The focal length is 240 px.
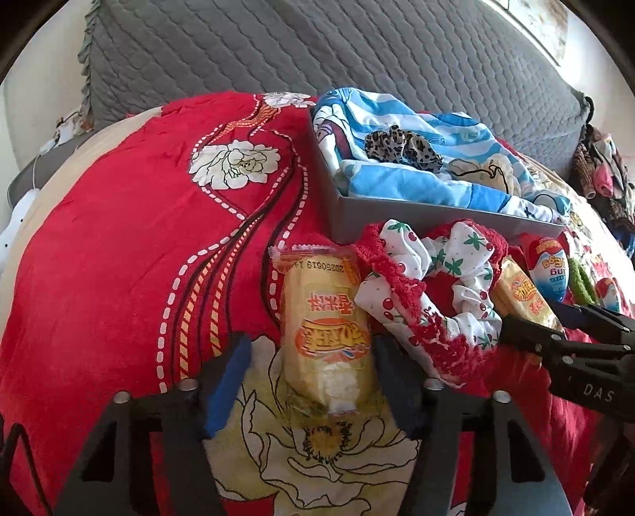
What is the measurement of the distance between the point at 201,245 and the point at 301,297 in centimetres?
7.6

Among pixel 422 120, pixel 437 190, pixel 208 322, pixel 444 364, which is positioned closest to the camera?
pixel 444 364

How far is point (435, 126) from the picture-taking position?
0.953 feet

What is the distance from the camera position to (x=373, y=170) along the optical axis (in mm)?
142

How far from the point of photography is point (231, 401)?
0.082 metres

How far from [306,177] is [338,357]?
16.5cm

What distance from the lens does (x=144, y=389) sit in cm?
8.5

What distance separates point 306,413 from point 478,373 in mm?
92

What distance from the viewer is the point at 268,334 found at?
0.406ft

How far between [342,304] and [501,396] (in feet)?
0.268

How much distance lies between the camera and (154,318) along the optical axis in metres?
0.108

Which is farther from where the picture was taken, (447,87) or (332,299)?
(447,87)

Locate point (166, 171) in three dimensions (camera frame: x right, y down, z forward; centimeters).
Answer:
(-13.3, -9.0, 17.8)

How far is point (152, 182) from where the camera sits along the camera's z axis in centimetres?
16.6

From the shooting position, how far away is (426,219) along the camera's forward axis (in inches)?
6.24

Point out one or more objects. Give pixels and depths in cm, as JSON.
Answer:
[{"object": "red blanket", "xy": [119, 246], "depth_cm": 12.7}]

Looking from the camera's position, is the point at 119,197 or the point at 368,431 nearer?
the point at 368,431

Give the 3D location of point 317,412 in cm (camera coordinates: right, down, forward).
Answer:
(0.2, 6.1, 9.5)
